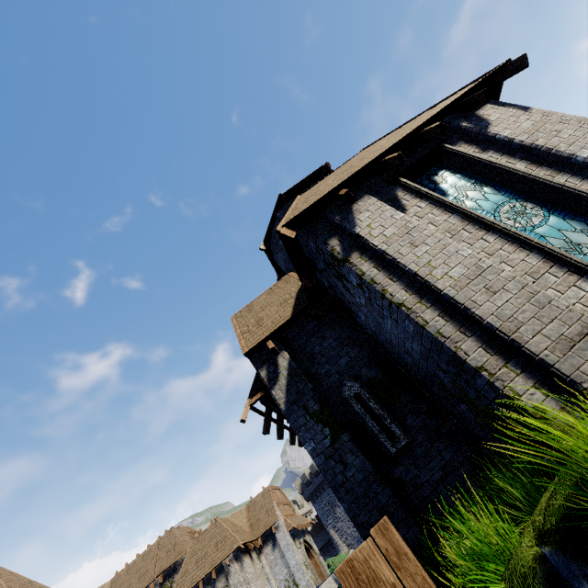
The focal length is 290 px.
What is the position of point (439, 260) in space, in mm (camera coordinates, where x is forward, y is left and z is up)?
(5121, -2537, 584)

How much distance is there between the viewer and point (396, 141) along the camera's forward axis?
7.15 metres

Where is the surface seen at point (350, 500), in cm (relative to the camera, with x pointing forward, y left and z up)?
(611, -117, -428)

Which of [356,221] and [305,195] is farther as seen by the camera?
[305,195]

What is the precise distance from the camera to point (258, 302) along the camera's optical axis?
11.5 meters

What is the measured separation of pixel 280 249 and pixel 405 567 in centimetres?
1145

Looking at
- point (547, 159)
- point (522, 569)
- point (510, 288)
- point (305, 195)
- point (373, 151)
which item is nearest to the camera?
point (522, 569)

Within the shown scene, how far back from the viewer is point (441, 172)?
22.4 feet

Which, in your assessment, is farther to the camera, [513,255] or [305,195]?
[305,195]

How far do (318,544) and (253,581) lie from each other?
107 ft

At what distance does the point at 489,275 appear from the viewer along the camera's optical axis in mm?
4707

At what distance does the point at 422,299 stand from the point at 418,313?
28 centimetres

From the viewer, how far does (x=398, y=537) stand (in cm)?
449

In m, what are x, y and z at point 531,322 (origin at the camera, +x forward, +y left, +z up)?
(4.14, -3.34, -0.41)

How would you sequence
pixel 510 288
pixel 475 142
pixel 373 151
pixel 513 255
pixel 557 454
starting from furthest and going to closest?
pixel 373 151 > pixel 475 142 > pixel 513 255 > pixel 510 288 > pixel 557 454

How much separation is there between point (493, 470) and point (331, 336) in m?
4.89

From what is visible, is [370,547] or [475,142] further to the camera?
[475,142]

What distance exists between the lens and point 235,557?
23.6m

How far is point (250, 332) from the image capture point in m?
9.55

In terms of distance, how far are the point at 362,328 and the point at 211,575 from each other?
2774 centimetres

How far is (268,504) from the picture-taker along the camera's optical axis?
2798 centimetres

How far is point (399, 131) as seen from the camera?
8.48 metres

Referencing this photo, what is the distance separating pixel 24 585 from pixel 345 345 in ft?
143
